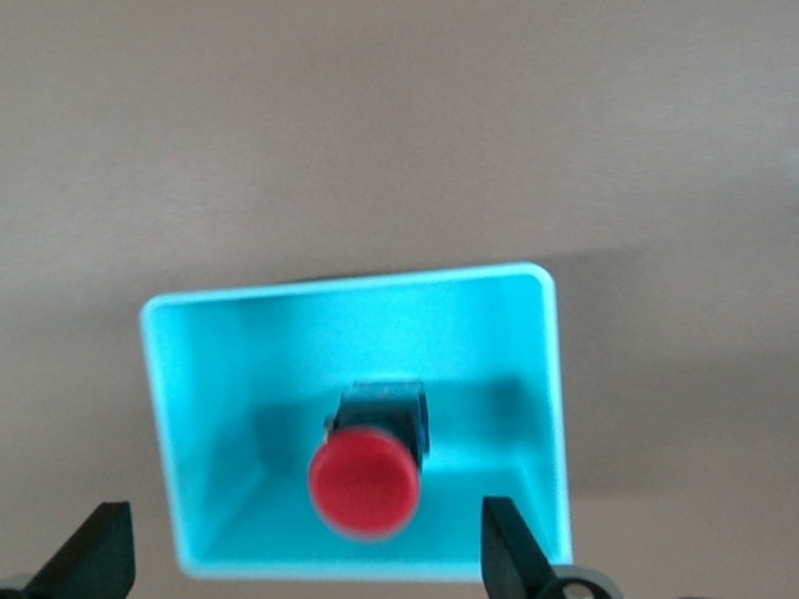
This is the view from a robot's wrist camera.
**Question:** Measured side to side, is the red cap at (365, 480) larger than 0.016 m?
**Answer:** Yes

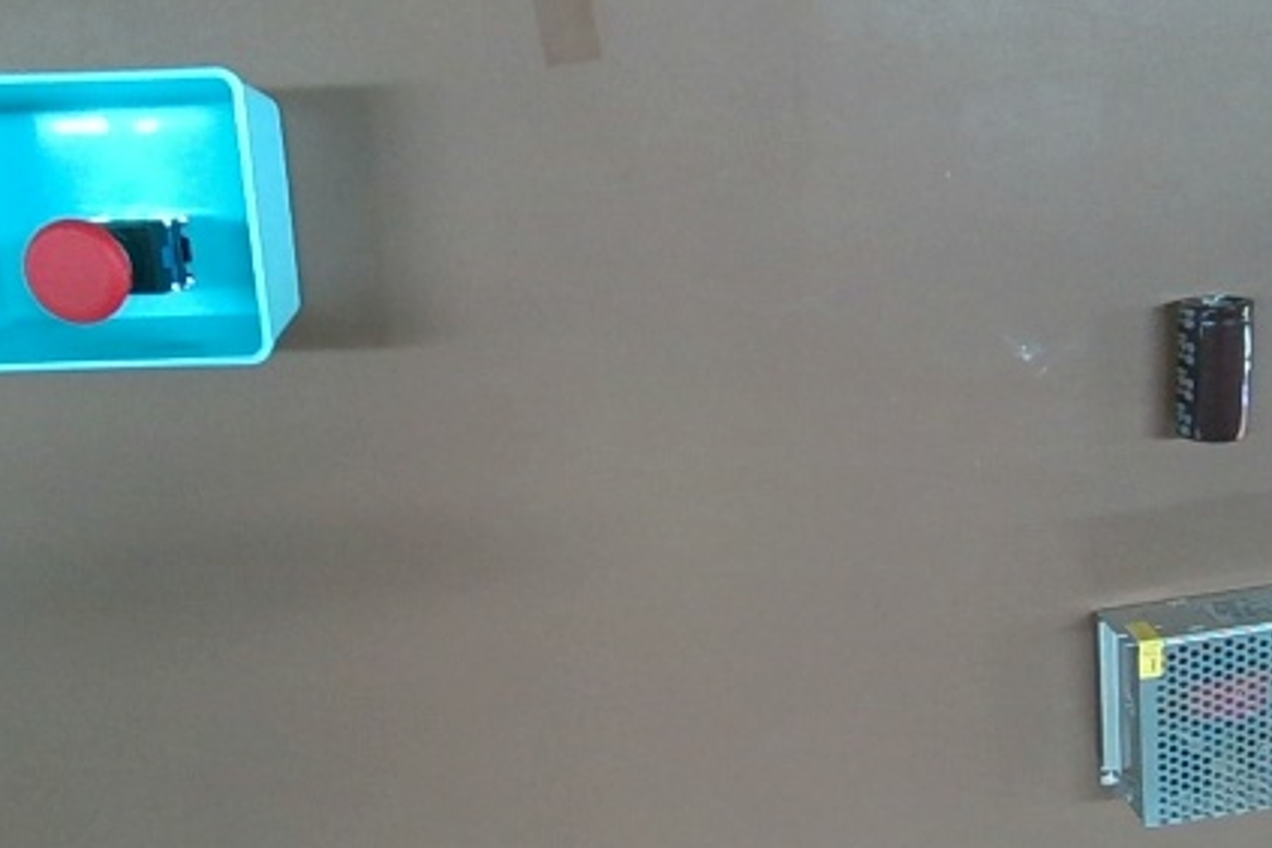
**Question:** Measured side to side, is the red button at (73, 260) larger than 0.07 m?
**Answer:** No

